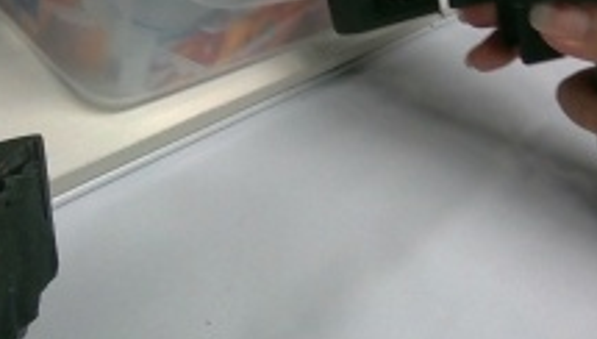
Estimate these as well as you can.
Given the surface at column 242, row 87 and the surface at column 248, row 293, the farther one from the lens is the surface at column 242, row 87.
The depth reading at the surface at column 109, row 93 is 20.3 centimetres.
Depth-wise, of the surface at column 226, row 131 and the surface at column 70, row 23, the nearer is the surface at column 70, row 23.
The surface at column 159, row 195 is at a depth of 20.6 centimetres.
